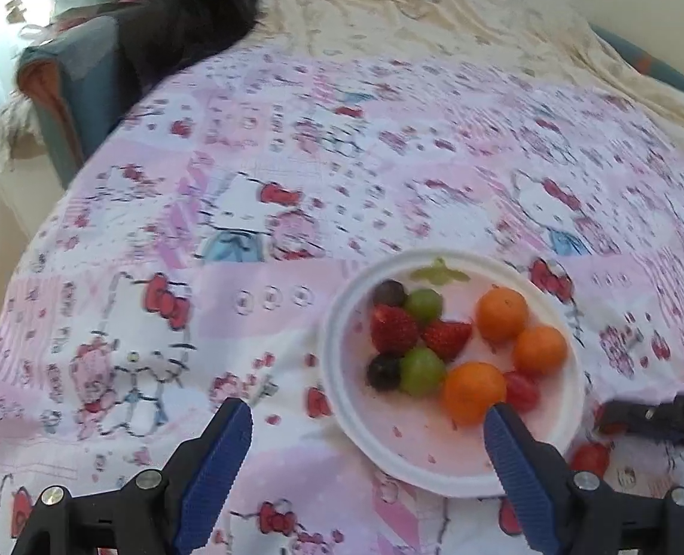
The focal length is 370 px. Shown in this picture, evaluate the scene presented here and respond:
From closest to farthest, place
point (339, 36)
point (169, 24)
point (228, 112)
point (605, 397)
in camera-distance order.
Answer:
point (605, 397) → point (228, 112) → point (169, 24) → point (339, 36)

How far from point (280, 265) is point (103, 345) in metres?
0.15

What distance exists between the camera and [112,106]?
39.8cm

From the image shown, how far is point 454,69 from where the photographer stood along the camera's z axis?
2.278 ft

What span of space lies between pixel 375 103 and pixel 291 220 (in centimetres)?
29.1

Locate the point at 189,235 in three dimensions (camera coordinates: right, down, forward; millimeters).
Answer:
(-130, -38, 294)

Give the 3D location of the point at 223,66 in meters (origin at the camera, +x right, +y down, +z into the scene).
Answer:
(-0.184, -0.327, 0.479)

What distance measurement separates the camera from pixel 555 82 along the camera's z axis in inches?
29.90

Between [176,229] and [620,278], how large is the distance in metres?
0.43

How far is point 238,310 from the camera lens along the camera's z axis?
0.26 meters

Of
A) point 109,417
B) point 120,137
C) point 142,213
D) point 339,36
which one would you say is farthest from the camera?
point 339,36

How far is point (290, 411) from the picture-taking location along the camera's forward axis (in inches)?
8.84

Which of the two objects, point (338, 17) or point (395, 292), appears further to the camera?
point (338, 17)

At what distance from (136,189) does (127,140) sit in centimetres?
7.9

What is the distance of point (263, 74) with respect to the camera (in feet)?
1.79

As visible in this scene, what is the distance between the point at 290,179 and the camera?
14.47 inches

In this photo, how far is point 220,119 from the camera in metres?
0.41

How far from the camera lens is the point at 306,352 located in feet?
0.82

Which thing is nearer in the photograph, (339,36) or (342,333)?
(342,333)

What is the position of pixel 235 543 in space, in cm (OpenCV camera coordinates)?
(-6.2, 14.5, 15.9)

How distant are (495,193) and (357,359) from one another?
0.25 m

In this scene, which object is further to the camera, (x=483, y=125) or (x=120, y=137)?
(x=483, y=125)

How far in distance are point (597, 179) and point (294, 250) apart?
1.428ft
